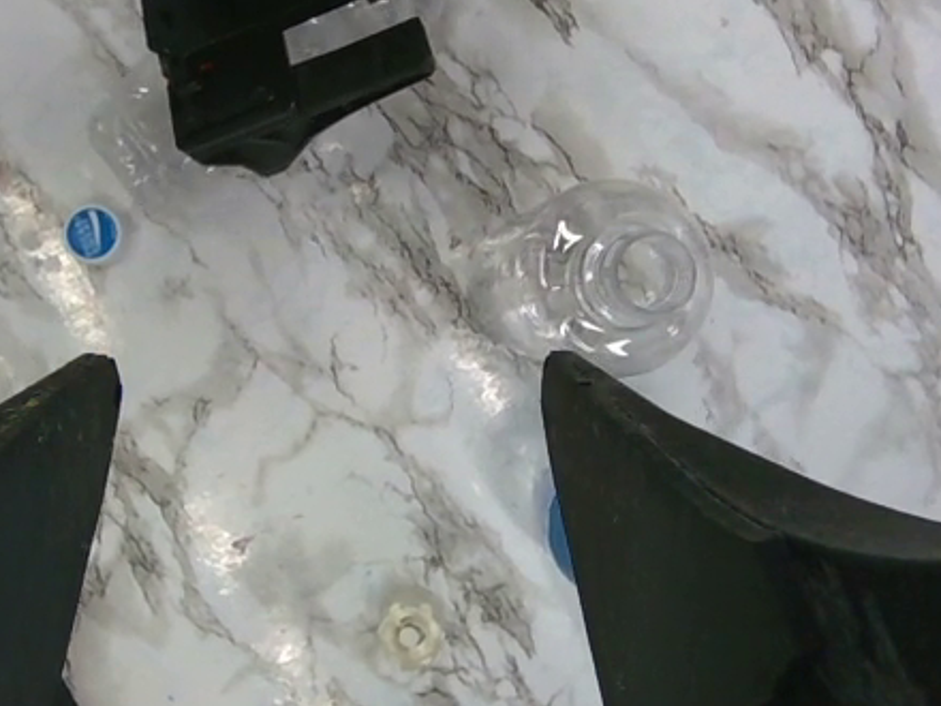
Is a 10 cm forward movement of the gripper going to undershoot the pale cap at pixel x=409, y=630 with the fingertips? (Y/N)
N.
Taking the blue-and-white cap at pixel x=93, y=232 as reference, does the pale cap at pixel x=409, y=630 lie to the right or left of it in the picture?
Right.
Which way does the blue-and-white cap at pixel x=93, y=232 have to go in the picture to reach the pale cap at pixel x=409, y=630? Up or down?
Down.
